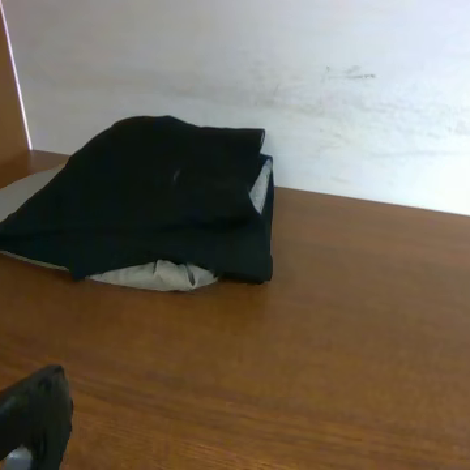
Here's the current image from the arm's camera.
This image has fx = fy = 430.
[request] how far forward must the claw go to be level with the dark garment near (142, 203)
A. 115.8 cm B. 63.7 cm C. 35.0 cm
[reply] C
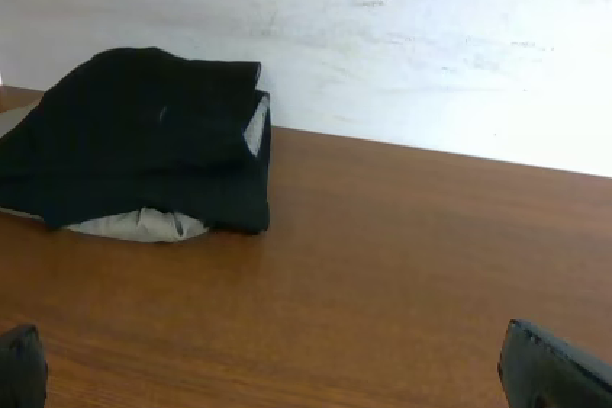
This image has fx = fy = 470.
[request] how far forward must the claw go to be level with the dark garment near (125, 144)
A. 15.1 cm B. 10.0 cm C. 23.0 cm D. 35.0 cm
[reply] D
